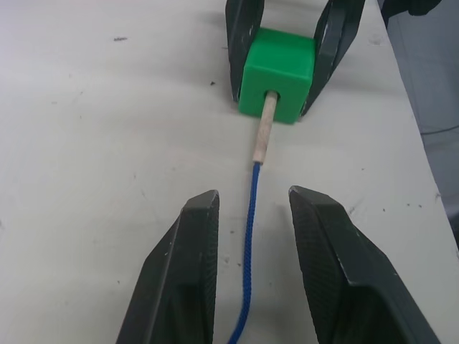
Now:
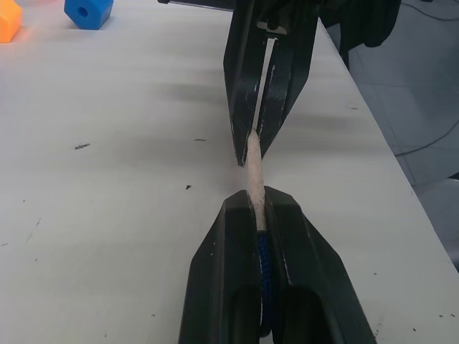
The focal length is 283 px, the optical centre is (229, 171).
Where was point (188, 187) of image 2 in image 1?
[212, 83]
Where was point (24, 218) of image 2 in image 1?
[68, 89]
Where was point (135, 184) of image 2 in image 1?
[165, 76]
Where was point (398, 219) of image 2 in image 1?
[394, 138]
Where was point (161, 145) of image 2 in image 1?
[191, 48]
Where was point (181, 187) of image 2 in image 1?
[205, 83]
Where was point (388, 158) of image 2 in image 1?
[398, 90]
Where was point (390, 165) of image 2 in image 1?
[399, 96]
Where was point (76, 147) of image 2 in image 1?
[115, 39]
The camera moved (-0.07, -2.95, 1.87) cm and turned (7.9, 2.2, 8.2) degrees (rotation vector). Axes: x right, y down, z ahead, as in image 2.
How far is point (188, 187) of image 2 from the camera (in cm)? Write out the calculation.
Match in image 1: (212, 83)
Lens distortion: small
Without the rotation = (212, 83) rotated by (-7.9, -2.2, -8.2) degrees = (192, 128)
Shift in y = 128 - 187 = -59 px
Pixels from centre = 128 - 171 = -43 px
Depth = (focal length · move down - pixels from centre · move ahead) / shift = (283 · (-2.95) - (-43) · 1.87) / (-59) = (-834.85 - (-80.41)) / (-59) = -754.44 / (-59) = 12.8 cm
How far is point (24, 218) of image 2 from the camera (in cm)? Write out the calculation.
Match in image 1: (68, 89)
Lens distortion: small
Without the rotation = (68, 89) rotated by (-7.9, -2.2, -8.2) degrees = (50, 153)
Shift in y = 153 - 218 = -65 px
Pixels from centre = 153 - 171 = -18 px
Depth = (focal length · move down - pixels from centre · move ahead) / shift = (283 · (-2.95) - (-18) · 1.87) / (-65) = (-834.85 - (-33.66)) / (-65) = -801.19 / (-65) = 12.3 cm
